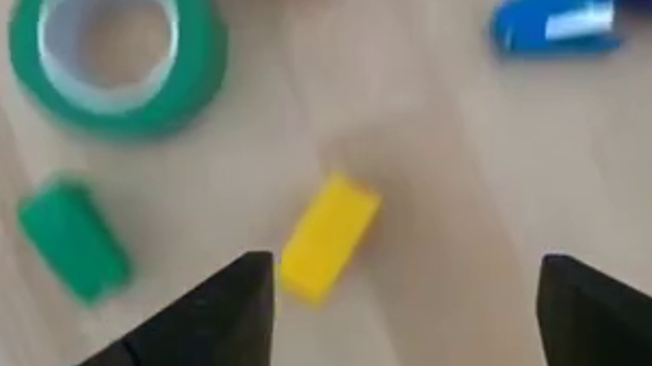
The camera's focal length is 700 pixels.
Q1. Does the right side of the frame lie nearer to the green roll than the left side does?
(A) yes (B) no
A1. (B) no

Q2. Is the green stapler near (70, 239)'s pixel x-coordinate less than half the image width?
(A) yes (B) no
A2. (A) yes

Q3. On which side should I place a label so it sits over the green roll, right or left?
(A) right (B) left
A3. (B) left

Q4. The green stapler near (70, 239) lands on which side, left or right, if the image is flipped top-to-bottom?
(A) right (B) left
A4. (B) left

